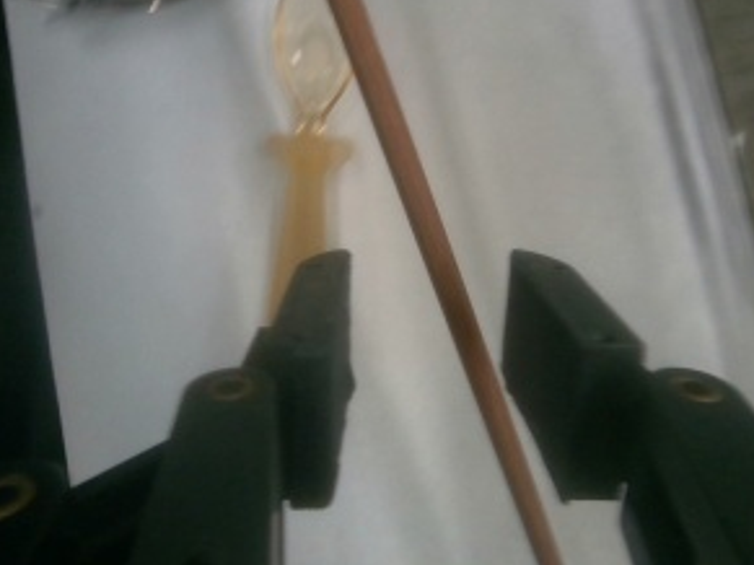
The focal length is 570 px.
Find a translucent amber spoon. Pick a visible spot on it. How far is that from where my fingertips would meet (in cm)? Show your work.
Where the fingertips would meet: pixel (422, 289), depth: about 11.2 cm
Translucent amber spoon: pixel (312, 58), depth: about 18.9 cm
Forward = object depth - fingertip depth = 18.9 - 11.2 = 7.7 cm
Right of the fingertips: about -3.1 cm
Down from the fingertips: about -7.3 cm
Straight-line distance = sqrt(forward^2 + right^2 + down^2) = sqrt(7.7^2 + (-3.1)^2 + (-7.3)^2) = 11.1 cm
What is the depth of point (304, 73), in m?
0.19
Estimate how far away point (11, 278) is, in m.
0.18
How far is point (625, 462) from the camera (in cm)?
7.2
